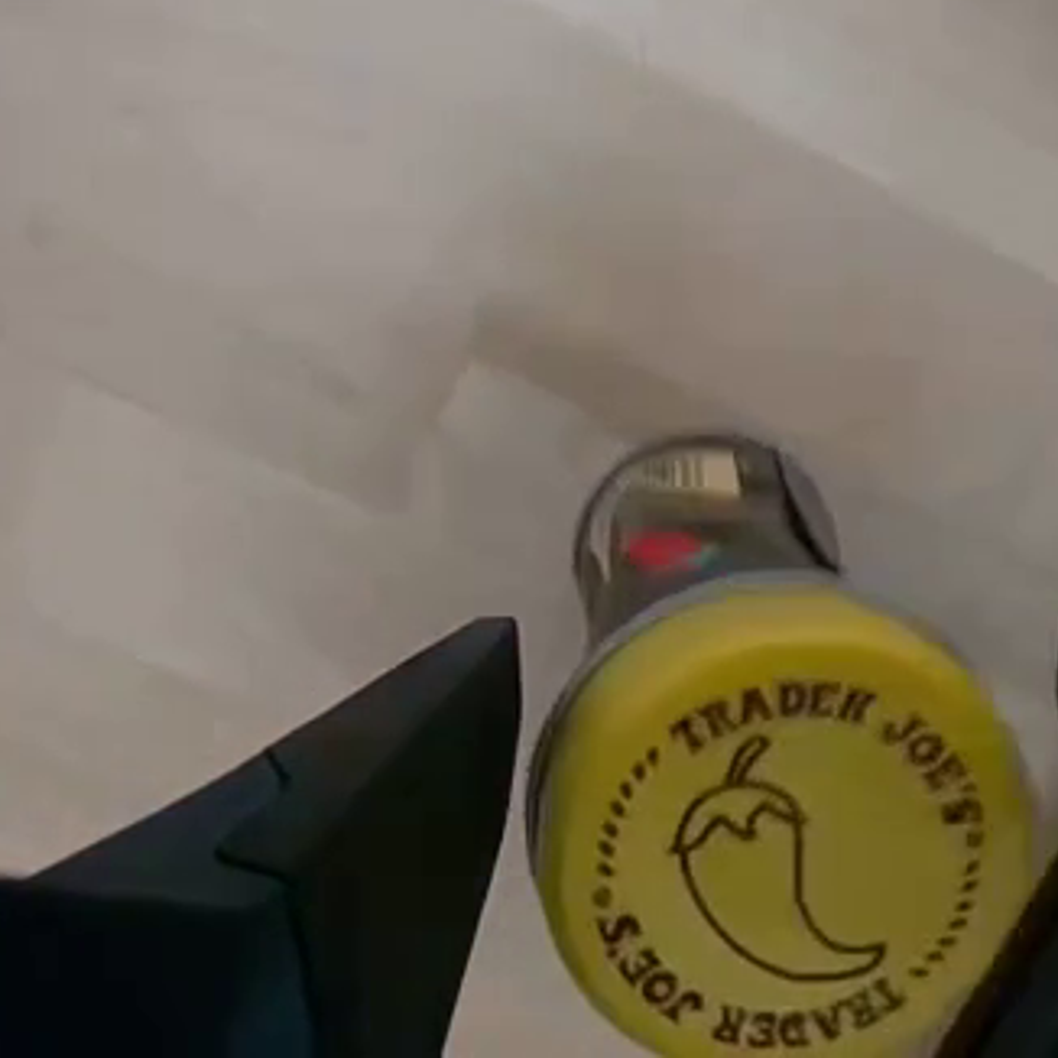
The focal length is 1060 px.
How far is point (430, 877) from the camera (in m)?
0.078
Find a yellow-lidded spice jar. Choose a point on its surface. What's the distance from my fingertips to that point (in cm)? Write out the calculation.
Where the fingertips would meet: pixel (785, 657), depth ≈ 10.9 cm
Yellow-lidded spice jar: pixel (774, 809), depth ≈ 9.9 cm
Forward = object depth − fingertip depth = 9.9 − 10.9 = -1.0 cm
Right of the fingertips ≈ -0.2 cm
Down from the fingertips ≈ 1.3 cm
Distance = √(forward² + right² + down²) = √((-1.0)² + (-0.2)² + 1.3²) = 1.7 cm
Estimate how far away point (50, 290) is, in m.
0.185
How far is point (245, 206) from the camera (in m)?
0.184
